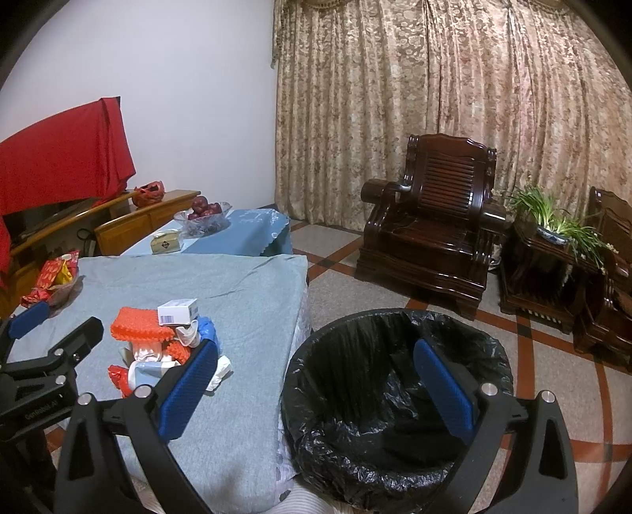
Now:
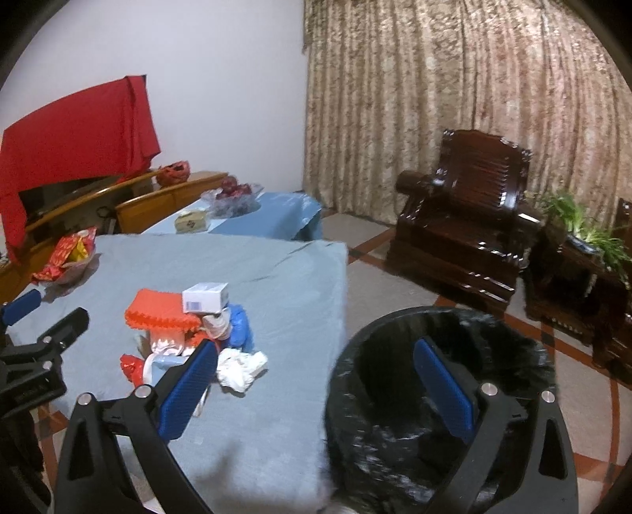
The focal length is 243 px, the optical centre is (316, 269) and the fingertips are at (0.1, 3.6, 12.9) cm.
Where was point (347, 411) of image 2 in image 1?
[294, 401]
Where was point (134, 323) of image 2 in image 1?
[119, 336]
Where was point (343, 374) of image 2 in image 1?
[294, 372]
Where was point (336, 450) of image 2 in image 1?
[289, 437]
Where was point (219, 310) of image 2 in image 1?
[189, 322]
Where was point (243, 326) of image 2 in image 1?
[210, 335]
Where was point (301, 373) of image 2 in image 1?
[261, 372]
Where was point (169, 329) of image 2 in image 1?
[147, 340]
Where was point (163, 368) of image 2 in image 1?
[146, 373]
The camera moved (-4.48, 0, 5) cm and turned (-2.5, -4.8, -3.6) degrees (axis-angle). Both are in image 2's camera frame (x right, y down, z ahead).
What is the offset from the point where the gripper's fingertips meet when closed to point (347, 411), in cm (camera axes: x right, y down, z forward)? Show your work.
Match in image 1: (294, 401)
Lens distortion: too large to triangulate
Depth ≈ 22.5 cm
Right of the camera ≈ 3.3 cm
Down from the camera ≈ 15.0 cm
From the fingertips = (right, down, depth) − fingertips = (3.3, 15.0, 22.5) − (0.1, 3.6, 12.9) = (3.2, 11.4, 9.6) cm
Between the fingers? no
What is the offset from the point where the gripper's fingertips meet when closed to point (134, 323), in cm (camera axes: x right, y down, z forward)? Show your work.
Match in image 1: (119, 336)
Lens distortion: too large to triangulate
Depth ≈ 24.0 cm
Right of the camera ≈ -23.0 cm
Down from the camera ≈ 6.8 cm
From the fingertips = (right, down, depth) − fingertips = (-23.0, 6.8, 24.0) − (0.1, 3.6, 12.9) = (-23.1, 3.2, 11.1) cm
Between the fingers? no
